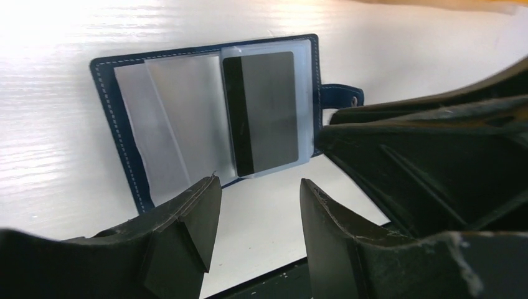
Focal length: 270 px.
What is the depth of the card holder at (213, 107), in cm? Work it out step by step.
Real span ≈ 15.9 cm
Opposite edges: (114, 137), (319, 74)
Apparent span = √((319 - 114)² + (137 - 74)²) = 214 px
Depth = focal length × real span / apparent span = 270 × 15.9 / 214 = 20.1 cm
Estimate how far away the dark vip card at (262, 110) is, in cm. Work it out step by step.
Real span ≈ 8.7 cm
Opposite edges: (257, 55), (268, 169)
Apparent span = √((268 - 257)² + (169 - 55)²) = 115 px
Depth = focal length × real span / apparent span = 270 × 8.7 / 115 = 20.4 cm
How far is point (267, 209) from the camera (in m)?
0.244
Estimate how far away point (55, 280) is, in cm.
4.0
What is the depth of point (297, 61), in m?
0.203
